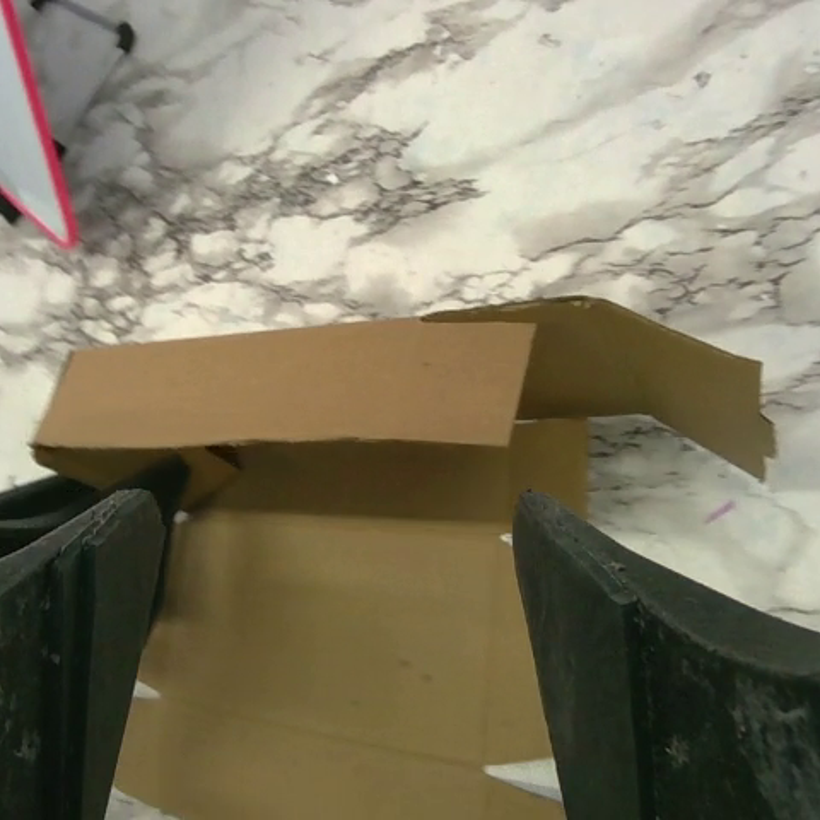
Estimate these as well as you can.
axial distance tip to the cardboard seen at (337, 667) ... 0.04 meters
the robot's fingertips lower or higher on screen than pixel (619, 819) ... higher
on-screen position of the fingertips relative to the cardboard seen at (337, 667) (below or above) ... above
